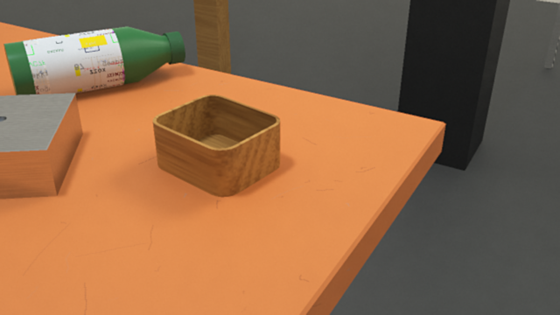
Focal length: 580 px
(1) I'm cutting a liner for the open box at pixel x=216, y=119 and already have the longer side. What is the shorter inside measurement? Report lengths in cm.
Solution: 5.9cm
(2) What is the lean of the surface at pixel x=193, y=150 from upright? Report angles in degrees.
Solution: 0°
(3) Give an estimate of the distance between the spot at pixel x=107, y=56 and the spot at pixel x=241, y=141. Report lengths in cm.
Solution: 16.0cm
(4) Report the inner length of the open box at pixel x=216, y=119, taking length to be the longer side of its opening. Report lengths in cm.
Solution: 7.0cm
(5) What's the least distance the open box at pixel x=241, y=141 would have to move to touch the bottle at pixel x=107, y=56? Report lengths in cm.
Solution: 11.6cm
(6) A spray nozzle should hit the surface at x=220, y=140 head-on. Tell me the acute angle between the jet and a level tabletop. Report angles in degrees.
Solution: 89°
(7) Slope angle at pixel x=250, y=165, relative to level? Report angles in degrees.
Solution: 90°
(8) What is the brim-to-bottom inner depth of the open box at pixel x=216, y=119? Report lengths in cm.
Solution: 3.3cm
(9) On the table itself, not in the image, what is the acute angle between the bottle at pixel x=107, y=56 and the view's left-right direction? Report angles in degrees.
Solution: 28°
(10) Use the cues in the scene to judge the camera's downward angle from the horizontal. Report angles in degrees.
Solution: 30°
